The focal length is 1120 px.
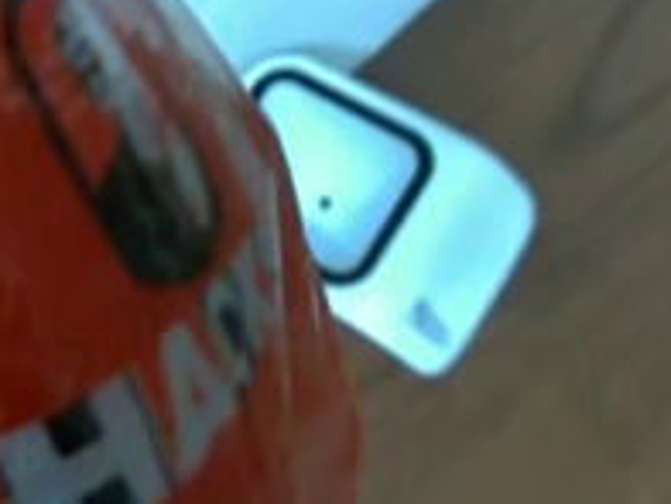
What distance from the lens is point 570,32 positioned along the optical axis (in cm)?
52.4

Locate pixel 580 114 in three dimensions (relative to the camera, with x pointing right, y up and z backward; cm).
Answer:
(10.4, 6.1, -50.8)

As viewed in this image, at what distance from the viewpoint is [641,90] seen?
0.501 meters

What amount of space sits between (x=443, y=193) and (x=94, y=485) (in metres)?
0.392

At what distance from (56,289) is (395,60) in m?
0.507

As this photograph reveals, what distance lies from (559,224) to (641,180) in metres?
0.037

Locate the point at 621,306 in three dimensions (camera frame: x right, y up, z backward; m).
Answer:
(0.110, -0.021, -0.470)

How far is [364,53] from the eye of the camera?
22.12 inches

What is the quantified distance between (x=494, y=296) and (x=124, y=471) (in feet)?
1.389

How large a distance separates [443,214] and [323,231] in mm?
47

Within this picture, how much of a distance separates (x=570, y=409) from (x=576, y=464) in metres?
0.021

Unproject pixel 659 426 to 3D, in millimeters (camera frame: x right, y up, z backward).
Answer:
(118, -65, -448)

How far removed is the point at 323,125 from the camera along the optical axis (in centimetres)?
46.4

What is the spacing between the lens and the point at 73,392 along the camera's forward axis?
62mm

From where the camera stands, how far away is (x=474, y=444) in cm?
47.3

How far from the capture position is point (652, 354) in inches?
18.05

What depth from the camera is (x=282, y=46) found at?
527 millimetres

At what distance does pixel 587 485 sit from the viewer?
450 millimetres
